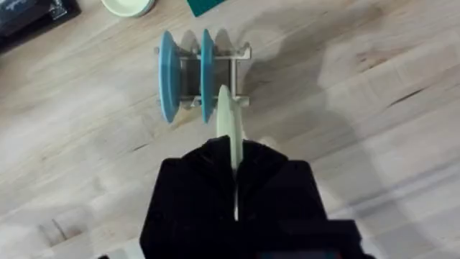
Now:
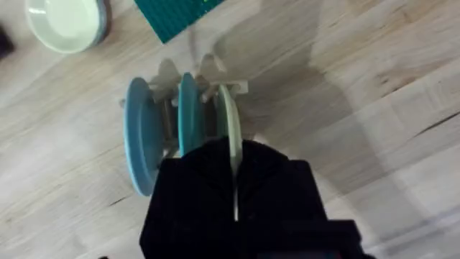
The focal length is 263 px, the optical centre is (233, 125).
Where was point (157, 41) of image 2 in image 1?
[191, 15]
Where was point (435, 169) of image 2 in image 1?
[403, 136]
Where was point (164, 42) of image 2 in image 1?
[196, 16]
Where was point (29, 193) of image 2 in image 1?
[66, 135]
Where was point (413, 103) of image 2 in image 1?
[385, 79]
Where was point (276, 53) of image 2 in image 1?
[280, 31]
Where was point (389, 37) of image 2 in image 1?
[367, 26]
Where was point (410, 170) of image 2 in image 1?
[383, 136]
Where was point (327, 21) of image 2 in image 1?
[320, 10]
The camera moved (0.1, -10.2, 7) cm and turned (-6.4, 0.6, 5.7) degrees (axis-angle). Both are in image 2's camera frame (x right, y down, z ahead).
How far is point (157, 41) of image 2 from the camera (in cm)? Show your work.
Same point in image 1: (191, 15)
Lens distortion: small
Without the rotation = (191, 15) rotated by (6.4, -0.6, -5.7) degrees = (173, -16)
Parallax in y = -16 - 41 = -57 px
Pixels from centre = -16 - 125 = -141 px
Depth = (focal length * move down - pixels from centre * move ahead) / parallax = (263 * (-10.2) - (-141) * 7) / (-57) = (-2682.6 - (-987)) / (-57) = -1695.6 / (-57) = 29.7 cm
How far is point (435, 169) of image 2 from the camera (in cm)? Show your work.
Same point in image 1: (403, 136)
Lens distortion: small
Without the rotation = (403, 136) rotated by (6.4, -0.6, -5.7) degrees = (399, 90)
Parallax in y = 90 - 169 = -79 px
Pixels from centre = 90 - 125 = -35 px
Depth = (focal length * move down - pixels from centre * move ahead) / parallax = (263 * (-10.2) - (-35) * 7) / (-79) = (-2682.6 - (-245)) / (-79) = -2437.6 / (-79) = 30.9 cm
